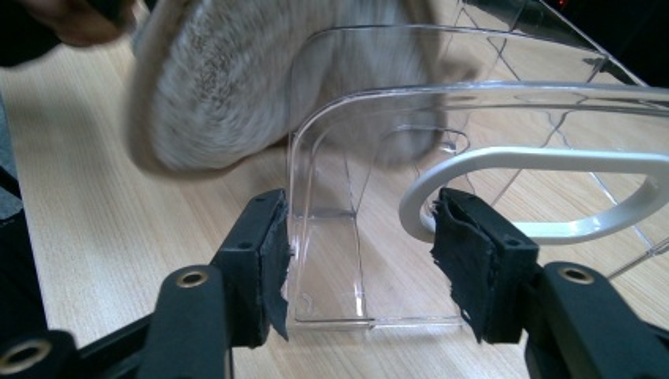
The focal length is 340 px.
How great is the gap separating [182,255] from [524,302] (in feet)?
0.593

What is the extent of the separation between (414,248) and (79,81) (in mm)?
307

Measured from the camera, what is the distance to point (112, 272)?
187 mm

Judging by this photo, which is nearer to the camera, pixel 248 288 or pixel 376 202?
pixel 248 288

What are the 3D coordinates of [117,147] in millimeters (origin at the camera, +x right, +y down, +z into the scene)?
(-157, -30, 247)

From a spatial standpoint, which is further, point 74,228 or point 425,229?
point 74,228

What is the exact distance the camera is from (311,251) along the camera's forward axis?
21.2 centimetres

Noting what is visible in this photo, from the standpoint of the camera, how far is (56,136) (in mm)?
246

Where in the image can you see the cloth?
(221, 95)

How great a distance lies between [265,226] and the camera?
0.277ft

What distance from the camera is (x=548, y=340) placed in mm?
66

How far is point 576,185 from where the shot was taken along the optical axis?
288mm

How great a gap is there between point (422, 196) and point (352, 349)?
11.2cm

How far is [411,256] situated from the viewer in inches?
8.65

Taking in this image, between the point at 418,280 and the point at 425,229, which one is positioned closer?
the point at 425,229

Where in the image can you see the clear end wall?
(332, 261)

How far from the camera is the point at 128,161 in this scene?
239 mm

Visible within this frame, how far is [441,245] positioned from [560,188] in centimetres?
23.7

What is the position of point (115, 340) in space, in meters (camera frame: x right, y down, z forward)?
(-0.041, 0.029, 0.065)
